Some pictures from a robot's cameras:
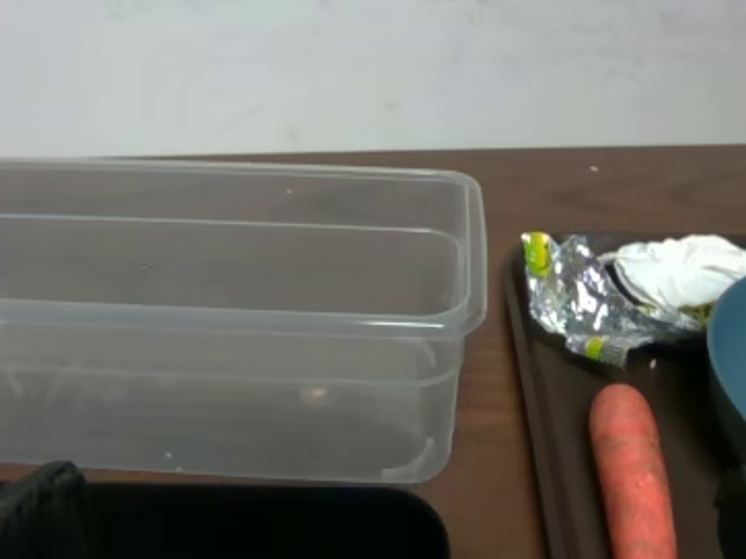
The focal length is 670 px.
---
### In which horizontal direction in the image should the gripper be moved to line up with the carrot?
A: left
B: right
B

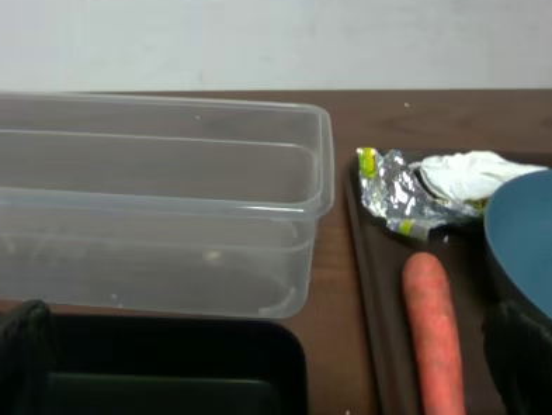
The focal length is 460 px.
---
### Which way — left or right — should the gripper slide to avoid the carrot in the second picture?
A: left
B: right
A

